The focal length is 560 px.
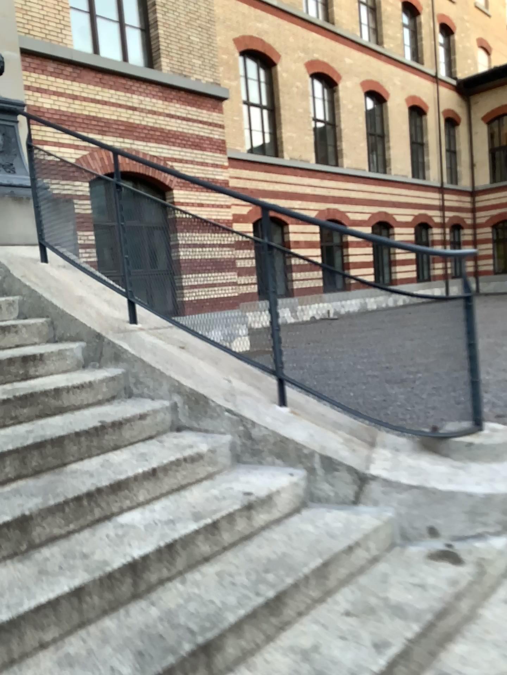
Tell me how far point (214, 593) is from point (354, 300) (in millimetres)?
1394

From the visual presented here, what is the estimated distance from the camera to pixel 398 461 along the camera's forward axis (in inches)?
95.6

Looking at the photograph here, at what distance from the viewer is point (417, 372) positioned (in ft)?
8.46

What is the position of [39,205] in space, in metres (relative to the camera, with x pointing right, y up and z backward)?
(-1.45, 0.85, -3.78)

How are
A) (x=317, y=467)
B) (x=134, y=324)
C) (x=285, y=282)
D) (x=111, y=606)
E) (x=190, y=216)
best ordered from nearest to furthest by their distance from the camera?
(x=111, y=606) → (x=317, y=467) → (x=285, y=282) → (x=190, y=216) → (x=134, y=324)

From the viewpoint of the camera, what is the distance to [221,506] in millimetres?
2068

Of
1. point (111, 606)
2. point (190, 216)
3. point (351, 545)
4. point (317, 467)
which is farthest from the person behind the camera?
point (190, 216)

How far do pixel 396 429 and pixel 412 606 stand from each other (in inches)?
37.0

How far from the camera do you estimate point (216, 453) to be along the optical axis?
2418mm

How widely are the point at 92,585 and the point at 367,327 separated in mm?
1566

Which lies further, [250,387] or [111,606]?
[250,387]

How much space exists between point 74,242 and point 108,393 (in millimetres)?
1268

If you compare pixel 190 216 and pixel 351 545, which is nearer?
pixel 351 545

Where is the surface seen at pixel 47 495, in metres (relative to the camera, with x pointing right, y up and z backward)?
(-0.72, -0.58, -1.94)

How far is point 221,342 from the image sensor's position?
286 cm

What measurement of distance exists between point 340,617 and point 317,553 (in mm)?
222

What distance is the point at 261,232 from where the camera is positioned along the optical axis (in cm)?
268

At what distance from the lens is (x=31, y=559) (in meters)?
1.75

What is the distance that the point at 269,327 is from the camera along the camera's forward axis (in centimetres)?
270

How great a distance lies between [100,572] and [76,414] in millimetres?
963

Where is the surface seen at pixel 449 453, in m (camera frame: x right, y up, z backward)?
(0.91, -0.57, -2.57)

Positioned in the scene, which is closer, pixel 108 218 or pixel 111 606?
pixel 111 606

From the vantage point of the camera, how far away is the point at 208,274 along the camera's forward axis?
9.37 feet
